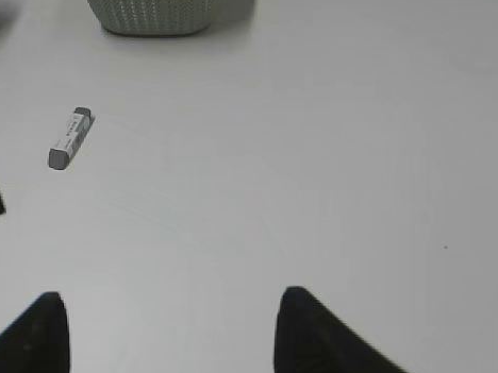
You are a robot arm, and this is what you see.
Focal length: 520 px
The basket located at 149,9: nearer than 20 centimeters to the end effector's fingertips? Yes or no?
No
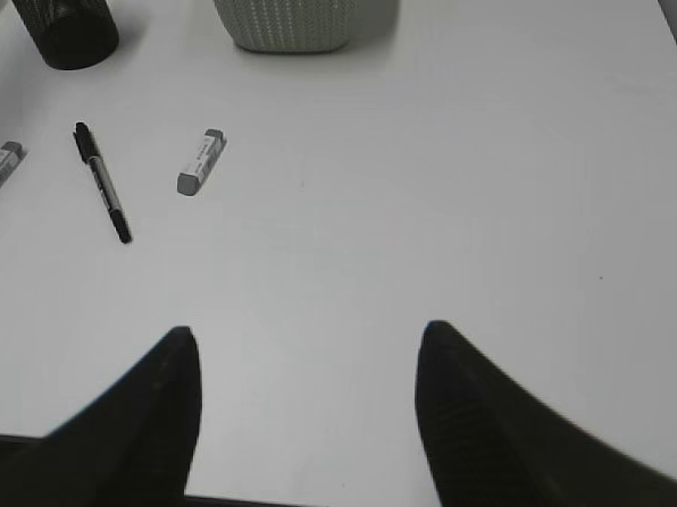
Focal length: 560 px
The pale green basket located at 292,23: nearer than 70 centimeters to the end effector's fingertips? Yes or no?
Yes
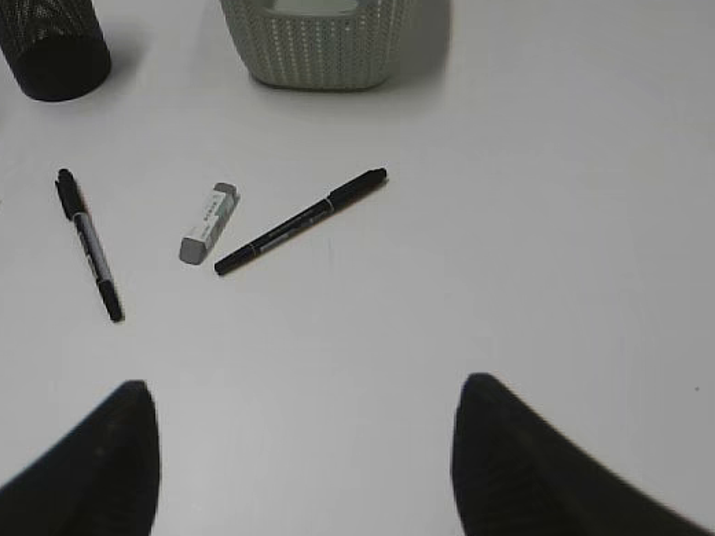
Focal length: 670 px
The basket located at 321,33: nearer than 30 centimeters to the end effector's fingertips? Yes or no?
No
